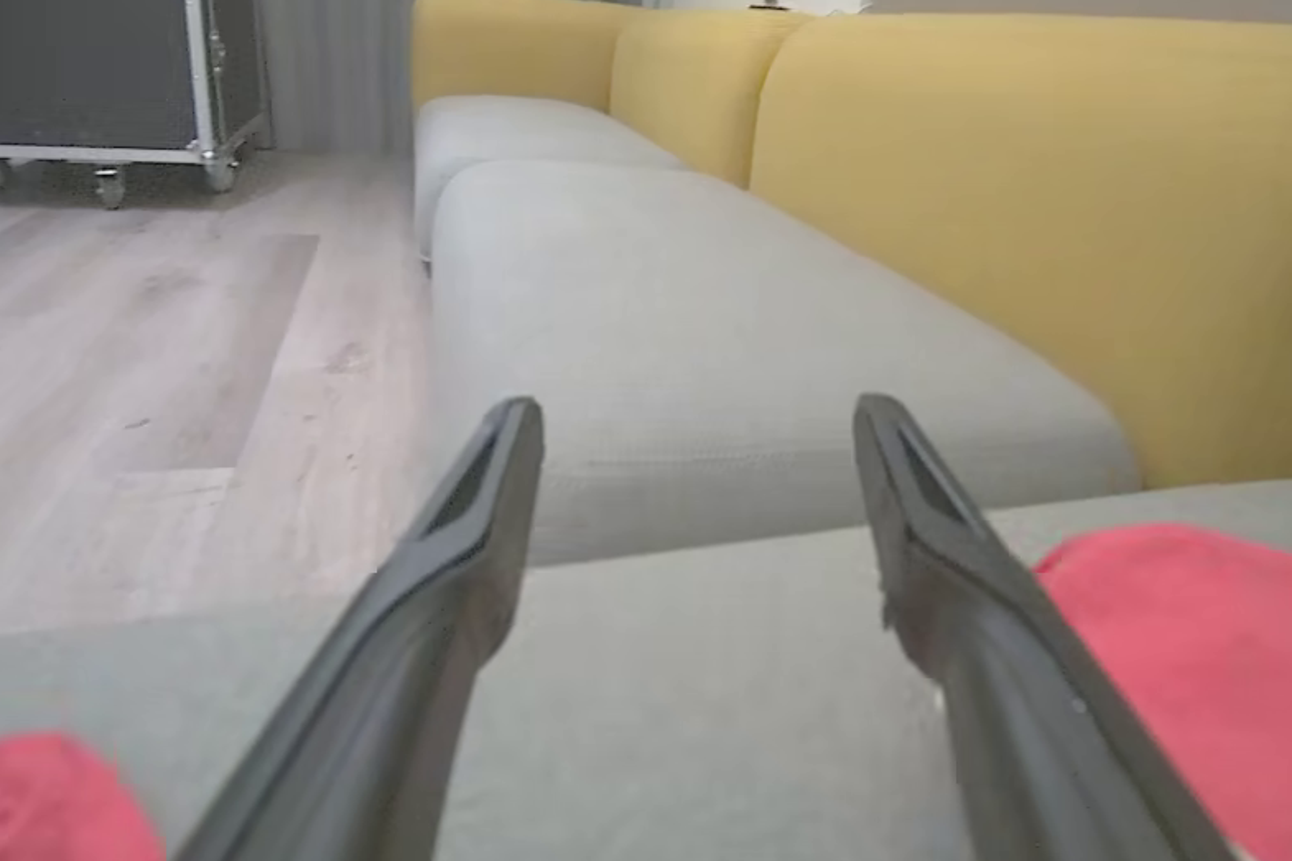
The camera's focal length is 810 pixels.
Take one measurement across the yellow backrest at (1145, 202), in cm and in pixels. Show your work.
True size ≈ 43.5 cm
Edge pixels: (1135, 448), (1154, 22)
Apparent size = √((1154 - 1135)² + (448 - 22)²) = 426 px
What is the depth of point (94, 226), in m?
1.961
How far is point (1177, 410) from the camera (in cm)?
72.2
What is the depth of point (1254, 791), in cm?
18.9
